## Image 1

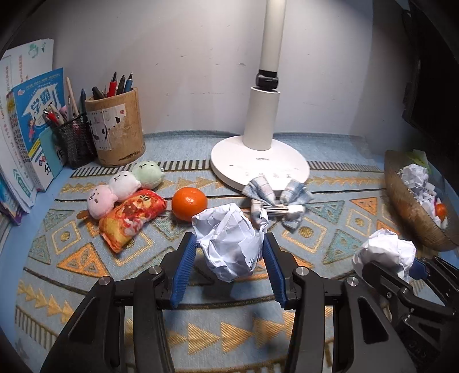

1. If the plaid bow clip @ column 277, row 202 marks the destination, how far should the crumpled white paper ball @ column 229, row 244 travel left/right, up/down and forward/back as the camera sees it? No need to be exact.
6 centimeters right, 2 centimeters up and 10 centimeters forward
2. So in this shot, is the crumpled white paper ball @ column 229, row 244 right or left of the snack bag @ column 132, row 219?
right
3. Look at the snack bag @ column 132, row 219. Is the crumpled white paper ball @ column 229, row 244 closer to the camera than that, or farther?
closer
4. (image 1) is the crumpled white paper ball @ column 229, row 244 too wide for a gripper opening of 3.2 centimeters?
yes
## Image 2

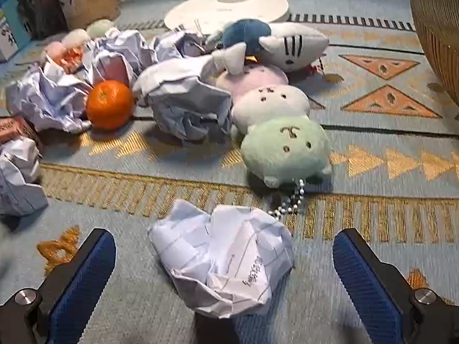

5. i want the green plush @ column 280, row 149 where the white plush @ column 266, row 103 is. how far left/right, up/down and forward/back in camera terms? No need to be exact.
0 centimeters left, 3 centimeters up and 3 centimeters forward
